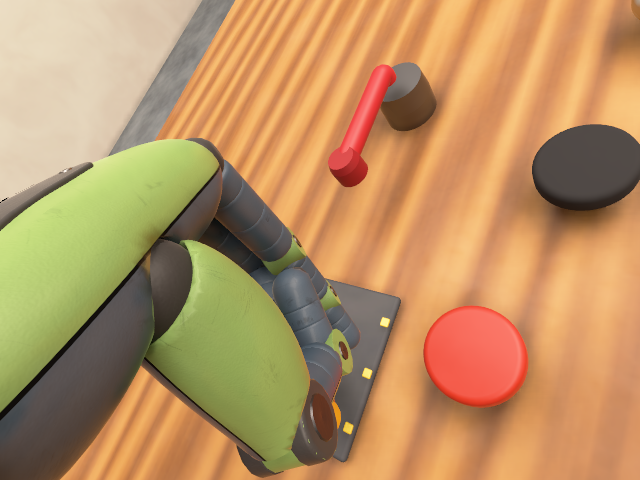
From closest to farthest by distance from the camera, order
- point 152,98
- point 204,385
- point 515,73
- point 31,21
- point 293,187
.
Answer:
1. point 204,385
2. point 515,73
3. point 293,187
4. point 31,21
5. point 152,98

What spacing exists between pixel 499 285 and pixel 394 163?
135 millimetres

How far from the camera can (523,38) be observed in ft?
1.04

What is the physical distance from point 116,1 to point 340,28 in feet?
9.39

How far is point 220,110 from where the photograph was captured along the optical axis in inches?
20.87

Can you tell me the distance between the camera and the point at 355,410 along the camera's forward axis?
0.25 m

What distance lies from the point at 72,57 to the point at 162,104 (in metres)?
0.58

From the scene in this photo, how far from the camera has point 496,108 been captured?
30.3 cm

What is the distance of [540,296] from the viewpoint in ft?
0.76

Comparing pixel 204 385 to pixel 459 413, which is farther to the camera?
pixel 459 413

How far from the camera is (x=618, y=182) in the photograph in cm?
20.6

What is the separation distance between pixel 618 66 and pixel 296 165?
0.862ft

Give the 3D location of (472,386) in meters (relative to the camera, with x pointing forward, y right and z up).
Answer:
(0.200, 0.077, -0.074)

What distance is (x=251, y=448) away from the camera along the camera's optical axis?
9.6cm

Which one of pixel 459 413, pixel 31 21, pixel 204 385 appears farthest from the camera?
pixel 31 21

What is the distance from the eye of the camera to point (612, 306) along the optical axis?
21.1cm

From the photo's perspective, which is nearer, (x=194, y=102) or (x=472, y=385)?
(x=472, y=385)

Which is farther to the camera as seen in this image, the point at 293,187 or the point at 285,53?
the point at 285,53

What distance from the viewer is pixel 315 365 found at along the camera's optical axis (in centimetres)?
12.6

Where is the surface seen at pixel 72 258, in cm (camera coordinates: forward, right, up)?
(6.2, -3.8, -0.3)

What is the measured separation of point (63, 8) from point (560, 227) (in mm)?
3064

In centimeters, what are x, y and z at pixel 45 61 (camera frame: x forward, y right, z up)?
(235.9, -163.0, 106.0)

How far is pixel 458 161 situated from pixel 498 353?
0.15 meters
